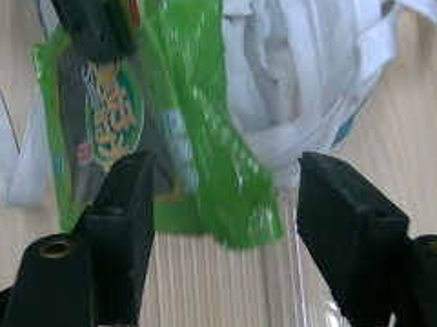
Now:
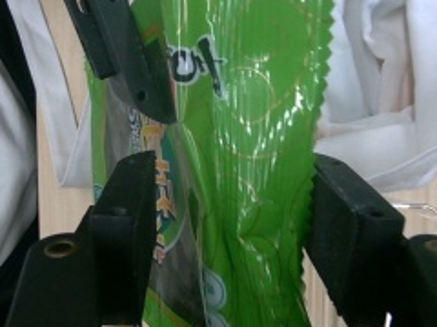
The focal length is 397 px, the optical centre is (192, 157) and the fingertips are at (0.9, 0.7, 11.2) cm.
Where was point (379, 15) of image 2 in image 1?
[271, 47]
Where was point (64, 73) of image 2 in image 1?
[6, 108]
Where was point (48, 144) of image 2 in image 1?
out of view
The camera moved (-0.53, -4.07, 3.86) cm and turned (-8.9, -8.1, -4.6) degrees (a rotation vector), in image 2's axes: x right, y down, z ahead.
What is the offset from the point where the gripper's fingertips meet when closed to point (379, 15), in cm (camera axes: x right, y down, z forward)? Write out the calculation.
Same point in image 1: (271, 47)
Lens distortion: small
Corrected for the turn = (271, 47) rotated by (8.9, 8.1, 4.6) degrees = (350, -19)
Disparity in y = -19 - 15 = -34 px
Pixels from centre = -19 - 157 = -176 px
Depth = (focal length * move down - pixels from centre * move ahead) / disparity = (397 * (-4.07) - (-176) * 3.86) / (-34) = (-1615.79 - (-679.36)) / (-34) = -936.43 / (-34) = 27.5 cm
Right of the camera ~ 13.1 cm
Down from the camera ~ -9.9 cm
From the fingertips = (right, down, depth) - fingertips = (13.1, -9.9, 27.5) - (0.9, 0.7, 11.2) = (12.2, -10.6, 16.3) cm
Between the fingers? no
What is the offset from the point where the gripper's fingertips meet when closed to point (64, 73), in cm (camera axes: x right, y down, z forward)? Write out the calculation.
Same point in image 1: (6, 108)
Lens distortion: small
Corrected for the turn = (6, 108) rotated by (8.9, 8.1, 4.6) degrees = (72, 36)
Disparity in y = 36 - 73 = -37 px
Pixels from centre = 36 - 157 = -121 px
Depth = (focal length * move down - pixels from centre * move ahead) / disparity = (397 * (-4.07) - (-121) * 3.86) / (-37) = (-1615.79 - (-467.06)) / (-37) = -1148.73 / (-37) = 31.0 cm
Right of the camera = (x - centre x) * depth / focal length = (64 - 192) * 31.0 / 397 = -10.0 cm
Down from the camera = (y - centre y) * depth / focal length = (73 - 157) * 31.0 / 397 = -6.6 cm
From the fingertips = (right, down, depth) - fingertips = (-10.0, -6.6, 31.0) - (0.9, 0.7, 11.2) = (-10.9, -7.3, 19.8) cm
Between the fingers? no
